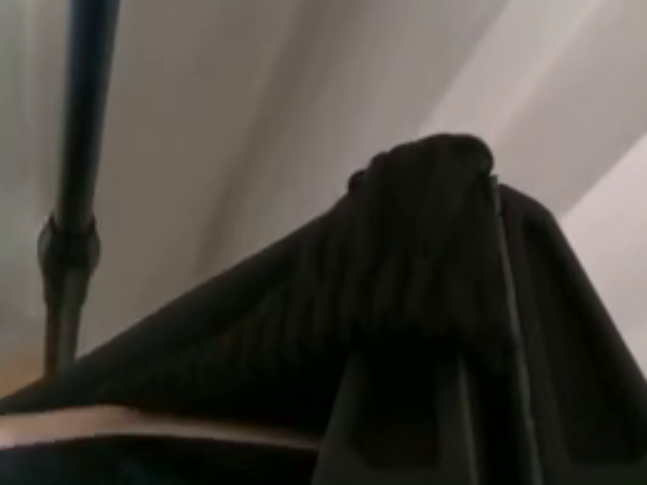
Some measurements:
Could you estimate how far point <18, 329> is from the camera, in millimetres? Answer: Somewhere near 1235 mm.
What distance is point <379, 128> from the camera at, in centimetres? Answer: Estimated at 71.0 cm.
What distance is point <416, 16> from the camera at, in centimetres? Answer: 58.7 cm, roughly.
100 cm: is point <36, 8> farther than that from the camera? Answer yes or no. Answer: No
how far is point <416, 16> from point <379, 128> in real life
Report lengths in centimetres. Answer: About 14.1 cm, straight-line.
